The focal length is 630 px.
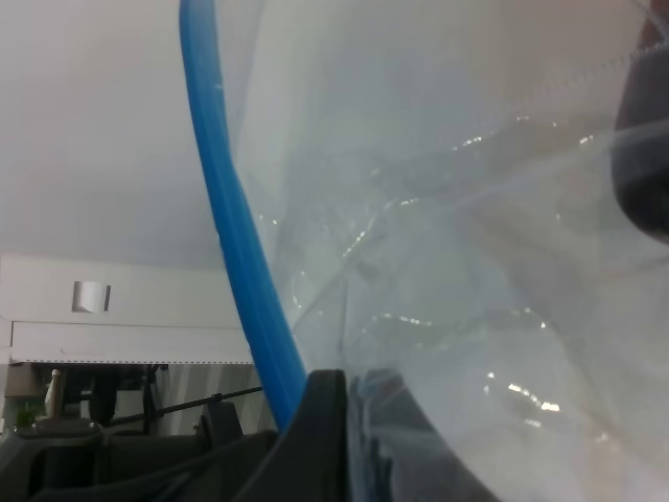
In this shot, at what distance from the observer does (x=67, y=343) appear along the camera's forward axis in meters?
1.52

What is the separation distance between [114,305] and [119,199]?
668mm

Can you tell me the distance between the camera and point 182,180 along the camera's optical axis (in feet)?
2.94

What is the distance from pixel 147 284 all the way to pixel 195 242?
1.878ft

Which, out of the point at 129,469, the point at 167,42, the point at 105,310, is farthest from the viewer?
the point at 105,310

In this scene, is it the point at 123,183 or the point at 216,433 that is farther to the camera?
the point at 123,183

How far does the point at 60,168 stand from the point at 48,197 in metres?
0.05

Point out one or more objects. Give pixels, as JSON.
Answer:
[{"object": "strip", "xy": [236, 229]}]

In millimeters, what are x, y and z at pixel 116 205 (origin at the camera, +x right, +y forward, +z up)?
(-307, 902, 70)

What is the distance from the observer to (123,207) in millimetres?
907

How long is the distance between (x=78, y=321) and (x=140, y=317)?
0.453 feet

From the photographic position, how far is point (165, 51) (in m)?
0.79

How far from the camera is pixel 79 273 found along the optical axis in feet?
4.67

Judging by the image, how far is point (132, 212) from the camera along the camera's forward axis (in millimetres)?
914

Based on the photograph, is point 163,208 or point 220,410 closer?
point 220,410

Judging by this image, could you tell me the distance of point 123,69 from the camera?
0.79m

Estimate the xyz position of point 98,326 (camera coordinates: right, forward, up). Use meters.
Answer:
(-0.561, 1.524, -0.173)

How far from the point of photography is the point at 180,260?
3.230 feet
